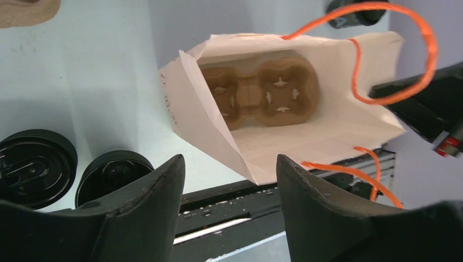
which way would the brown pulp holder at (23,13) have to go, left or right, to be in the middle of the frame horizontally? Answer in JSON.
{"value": "right"}
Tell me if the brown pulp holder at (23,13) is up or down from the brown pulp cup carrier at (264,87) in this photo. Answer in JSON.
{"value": "up"}
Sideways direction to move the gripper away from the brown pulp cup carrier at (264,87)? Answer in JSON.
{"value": "left"}
